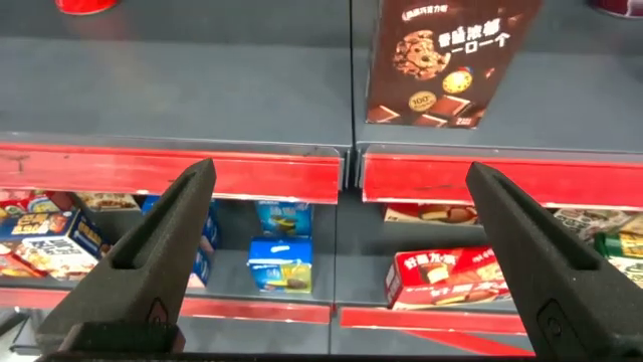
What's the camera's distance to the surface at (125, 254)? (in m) 0.080 m
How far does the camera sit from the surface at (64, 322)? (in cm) 6.3 cm
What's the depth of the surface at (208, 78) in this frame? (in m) 0.312 m
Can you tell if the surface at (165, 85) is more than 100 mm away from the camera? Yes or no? Yes
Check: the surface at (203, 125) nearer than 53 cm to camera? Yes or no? Yes
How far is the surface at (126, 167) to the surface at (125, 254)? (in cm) 21.6 cm
